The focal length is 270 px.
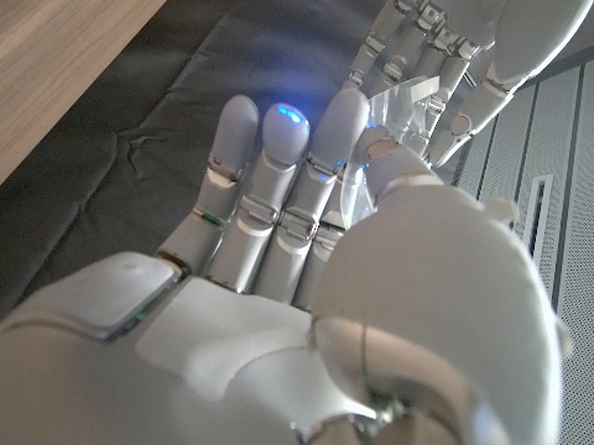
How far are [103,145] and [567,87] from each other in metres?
2.295

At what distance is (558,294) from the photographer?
3.656 feet

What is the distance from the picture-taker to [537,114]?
1.674 m

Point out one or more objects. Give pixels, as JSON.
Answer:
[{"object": "sheet", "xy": [401, 105]}]

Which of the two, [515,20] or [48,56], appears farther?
[48,56]

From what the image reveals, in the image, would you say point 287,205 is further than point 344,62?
No

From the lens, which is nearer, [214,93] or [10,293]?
[10,293]

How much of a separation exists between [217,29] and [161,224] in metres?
0.379

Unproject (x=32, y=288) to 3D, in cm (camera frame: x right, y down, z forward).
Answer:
(-36.1, 8.4, 36.9)

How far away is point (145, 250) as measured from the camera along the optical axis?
0.442 metres

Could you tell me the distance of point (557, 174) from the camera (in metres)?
1.396

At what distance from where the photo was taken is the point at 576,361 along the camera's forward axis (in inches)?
37.97

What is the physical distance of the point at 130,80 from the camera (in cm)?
48.0

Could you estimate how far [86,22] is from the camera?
32.2cm

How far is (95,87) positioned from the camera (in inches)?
17.83

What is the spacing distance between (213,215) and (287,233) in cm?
3.0

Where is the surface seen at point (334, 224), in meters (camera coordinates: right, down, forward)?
(0.016, 0.001, 0.118)

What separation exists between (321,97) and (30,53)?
1.667 ft
